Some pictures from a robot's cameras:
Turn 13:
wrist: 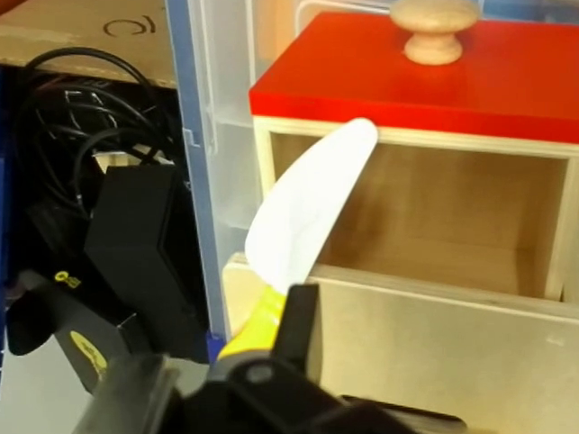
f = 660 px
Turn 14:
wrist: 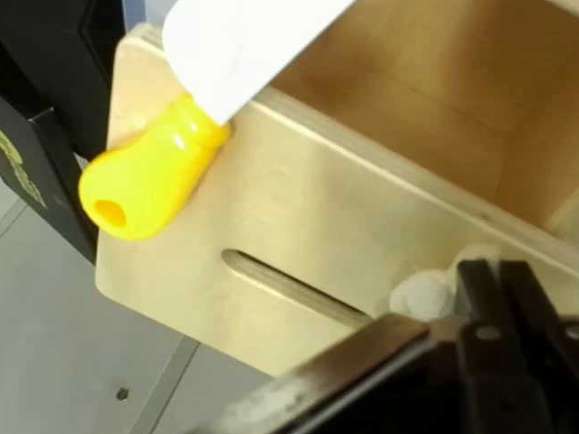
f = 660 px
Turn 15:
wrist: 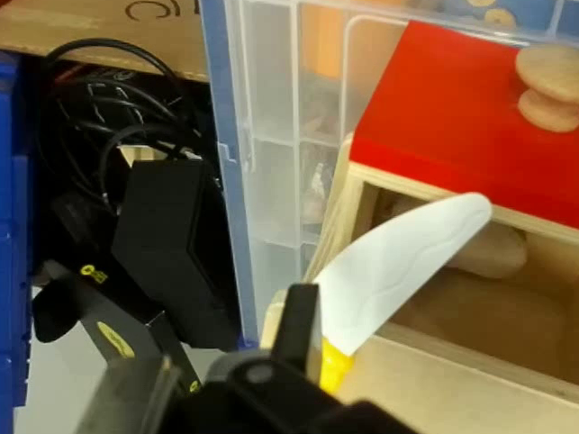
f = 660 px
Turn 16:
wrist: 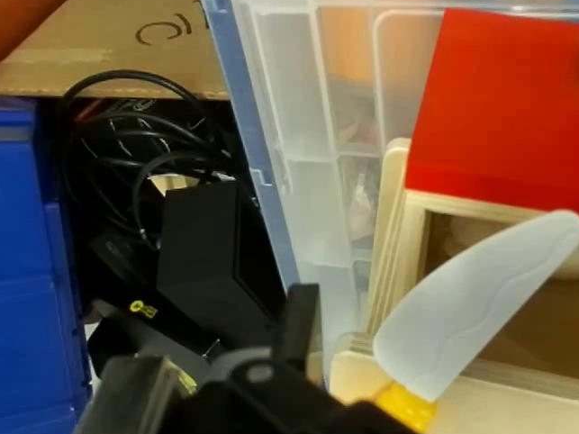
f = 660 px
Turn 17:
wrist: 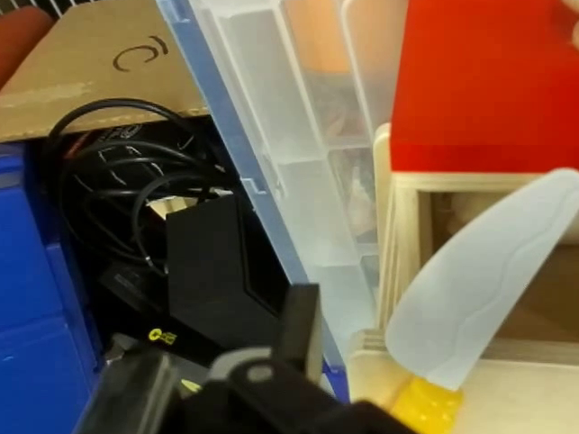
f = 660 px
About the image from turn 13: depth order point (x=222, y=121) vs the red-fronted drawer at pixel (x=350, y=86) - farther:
Point (x=222, y=121).
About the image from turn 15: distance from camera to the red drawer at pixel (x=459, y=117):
21 centimetres.
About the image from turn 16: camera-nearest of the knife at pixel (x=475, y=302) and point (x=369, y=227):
The knife at pixel (x=475, y=302).
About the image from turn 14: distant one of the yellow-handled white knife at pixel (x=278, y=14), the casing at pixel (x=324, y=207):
The casing.
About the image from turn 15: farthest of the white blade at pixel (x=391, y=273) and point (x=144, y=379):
The white blade at pixel (x=391, y=273).
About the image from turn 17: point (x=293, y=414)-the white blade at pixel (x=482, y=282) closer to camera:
Point (x=293, y=414).
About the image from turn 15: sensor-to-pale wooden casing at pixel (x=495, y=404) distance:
22 centimetres.
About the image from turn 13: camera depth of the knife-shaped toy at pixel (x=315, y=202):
22 centimetres.
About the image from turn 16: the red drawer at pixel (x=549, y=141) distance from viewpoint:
17 centimetres.
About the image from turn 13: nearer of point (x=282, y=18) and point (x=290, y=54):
Point (x=290, y=54).
